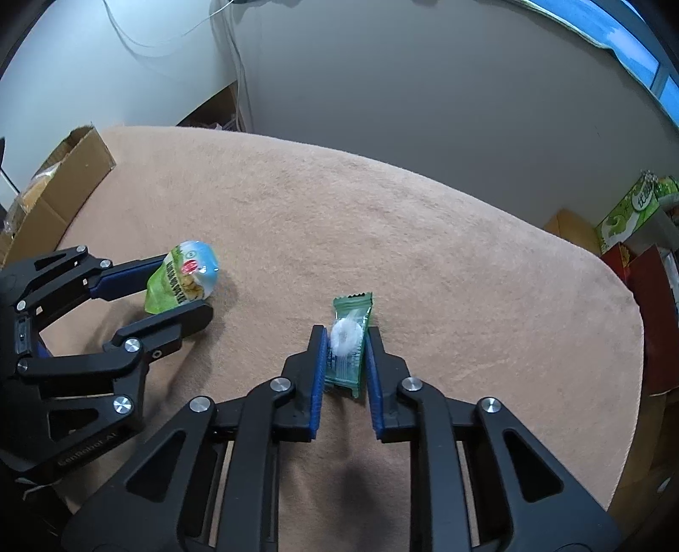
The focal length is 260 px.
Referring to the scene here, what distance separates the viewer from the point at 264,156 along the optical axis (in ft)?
0.607

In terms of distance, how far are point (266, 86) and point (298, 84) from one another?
10.6 cm

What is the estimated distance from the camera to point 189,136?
0.208 metres

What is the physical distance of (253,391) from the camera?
70 millimetres

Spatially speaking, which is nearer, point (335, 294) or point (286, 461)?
point (286, 461)

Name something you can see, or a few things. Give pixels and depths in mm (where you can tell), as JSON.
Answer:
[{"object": "cardboard box", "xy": [71, 169]}, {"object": "green candy wrapper", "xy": [348, 344], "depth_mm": 101}]

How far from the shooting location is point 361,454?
99mm

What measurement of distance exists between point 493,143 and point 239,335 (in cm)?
61.5

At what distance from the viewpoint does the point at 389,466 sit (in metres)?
0.095

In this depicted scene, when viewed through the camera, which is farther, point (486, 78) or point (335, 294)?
point (486, 78)

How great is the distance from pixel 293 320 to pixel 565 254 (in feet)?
0.655

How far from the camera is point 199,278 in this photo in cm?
10.5

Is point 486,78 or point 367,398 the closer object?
point 367,398

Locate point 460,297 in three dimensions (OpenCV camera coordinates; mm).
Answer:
(65, 15, 133)

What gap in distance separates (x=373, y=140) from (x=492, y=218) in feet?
1.784

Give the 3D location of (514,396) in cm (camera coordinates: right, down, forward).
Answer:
(9.3, 6.8, 10.6)

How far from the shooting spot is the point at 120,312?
0.127 meters

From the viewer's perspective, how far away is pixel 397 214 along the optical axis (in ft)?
0.517
